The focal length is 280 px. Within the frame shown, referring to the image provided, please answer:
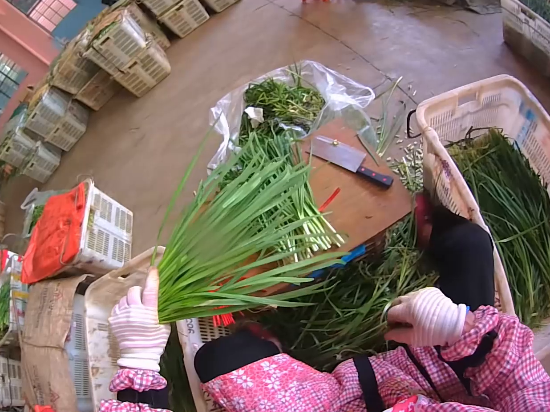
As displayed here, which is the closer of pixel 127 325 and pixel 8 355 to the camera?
pixel 127 325

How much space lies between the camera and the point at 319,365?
0.608 m

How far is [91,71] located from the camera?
214.0 centimetres

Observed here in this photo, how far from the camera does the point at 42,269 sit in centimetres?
98.6

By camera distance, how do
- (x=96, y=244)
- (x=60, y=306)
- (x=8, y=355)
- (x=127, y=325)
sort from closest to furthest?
1. (x=127, y=325)
2. (x=60, y=306)
3. (x=96, y=244)
4. (x=8, y=355)

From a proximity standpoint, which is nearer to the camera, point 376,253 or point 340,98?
point 376,253

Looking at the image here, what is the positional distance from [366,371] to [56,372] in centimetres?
116.3

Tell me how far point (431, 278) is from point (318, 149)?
0.460 meters

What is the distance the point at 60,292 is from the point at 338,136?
1.270 metres

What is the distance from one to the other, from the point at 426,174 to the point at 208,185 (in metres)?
0.684

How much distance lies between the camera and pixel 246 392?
15.96 inches

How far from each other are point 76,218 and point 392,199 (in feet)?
4.071

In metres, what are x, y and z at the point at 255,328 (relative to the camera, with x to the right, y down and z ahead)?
(-0.054, 0.401, 0.842)

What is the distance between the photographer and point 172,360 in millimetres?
780

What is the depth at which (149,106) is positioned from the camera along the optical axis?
2.026 meters

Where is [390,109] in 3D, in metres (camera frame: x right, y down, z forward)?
(0.527, -0.424, 1.092)

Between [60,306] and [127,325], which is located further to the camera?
[60,306]

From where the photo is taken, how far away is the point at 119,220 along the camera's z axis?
1304 millimetres

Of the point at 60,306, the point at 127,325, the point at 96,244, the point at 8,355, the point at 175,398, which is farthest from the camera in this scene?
the point at 8,355

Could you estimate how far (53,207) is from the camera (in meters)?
1.186

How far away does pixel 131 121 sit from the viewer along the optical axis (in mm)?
1964

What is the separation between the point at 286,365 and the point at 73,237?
1.033 meters

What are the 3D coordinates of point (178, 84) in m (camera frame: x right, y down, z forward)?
(-0.764, -1.051, 2.055)
